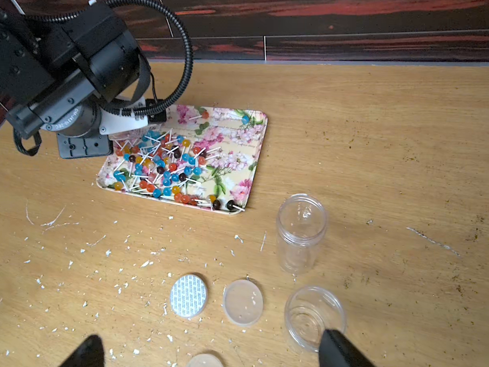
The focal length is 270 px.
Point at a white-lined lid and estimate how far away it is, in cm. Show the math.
Location: (188, 294)
Edges: (170, 291), (206, 300)
Size in the image = sqrt((206 - 170)**2 + (300 - 291)**2) = 37 px
Physical size ~ 5.4 cm
Distance = focal length * physical size / size in the image = 270 * 5.4 / 37 = 39.4 cm
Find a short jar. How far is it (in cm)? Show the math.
Location: (312, 318)
Edges: (289, 333), (338, 298)
Size in the image = sqrt((338 - 289)**2 + (333 - 298)**2) = 60 px
Physical size ~ 7.6 cm
Distance = focal length * physical size / size in the image = 270 * 7.6 / 60 = 34.2 cm
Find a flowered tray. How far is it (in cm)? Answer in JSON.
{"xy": [252, 164], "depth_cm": 47.2}
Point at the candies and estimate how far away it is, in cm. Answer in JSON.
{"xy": [162, 167], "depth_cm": 51.1}
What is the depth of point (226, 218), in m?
0.437
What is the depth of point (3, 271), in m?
0.478
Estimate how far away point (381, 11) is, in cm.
47.7
